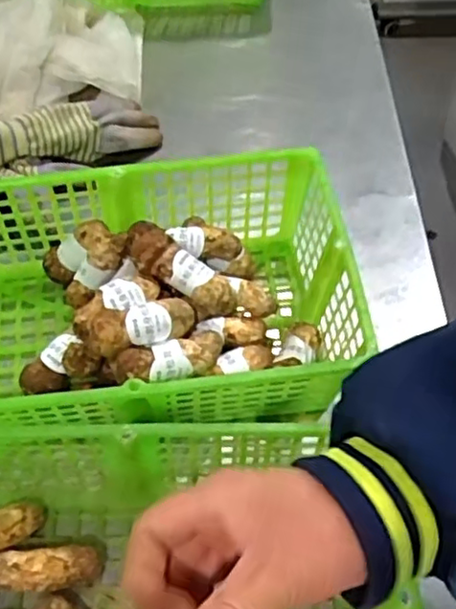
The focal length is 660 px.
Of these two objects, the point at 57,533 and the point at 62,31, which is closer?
the point at 57,533

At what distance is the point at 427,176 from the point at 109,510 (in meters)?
1.214

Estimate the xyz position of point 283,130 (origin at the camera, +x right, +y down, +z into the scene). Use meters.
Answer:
(0.057, -0.185, 0.730)

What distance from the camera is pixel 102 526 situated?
1.602 ft

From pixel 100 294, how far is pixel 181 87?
355 millimetres

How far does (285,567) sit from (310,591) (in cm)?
1.4

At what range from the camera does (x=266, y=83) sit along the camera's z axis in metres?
0.785

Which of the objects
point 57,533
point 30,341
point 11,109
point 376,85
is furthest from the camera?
point 376,85

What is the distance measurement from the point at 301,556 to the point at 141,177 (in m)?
0.377

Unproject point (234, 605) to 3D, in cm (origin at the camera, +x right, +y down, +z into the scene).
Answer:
(0.2, 11.6, 24.6)

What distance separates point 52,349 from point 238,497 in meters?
0.297

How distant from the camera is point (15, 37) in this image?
70.1cm

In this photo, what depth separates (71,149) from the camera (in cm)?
67.3

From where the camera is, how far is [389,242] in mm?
657

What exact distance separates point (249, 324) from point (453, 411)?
0.303 m

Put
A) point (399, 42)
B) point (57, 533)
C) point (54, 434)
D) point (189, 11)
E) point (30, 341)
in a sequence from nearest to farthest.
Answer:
point (54, 434)
point (57, 533)
point (30, 341)
point (189, 11)
point (399, 42)

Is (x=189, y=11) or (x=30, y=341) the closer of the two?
(x=30, y=341)

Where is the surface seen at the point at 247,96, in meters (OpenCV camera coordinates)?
(0.020, -0.234, 0.770)

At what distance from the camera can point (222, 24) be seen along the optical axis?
82.4 centimetres

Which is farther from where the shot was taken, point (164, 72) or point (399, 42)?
point (399, 42)

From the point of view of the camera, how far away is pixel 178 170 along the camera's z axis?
568mm

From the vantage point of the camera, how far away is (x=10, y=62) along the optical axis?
690 mm

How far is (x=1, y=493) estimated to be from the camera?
0.491m
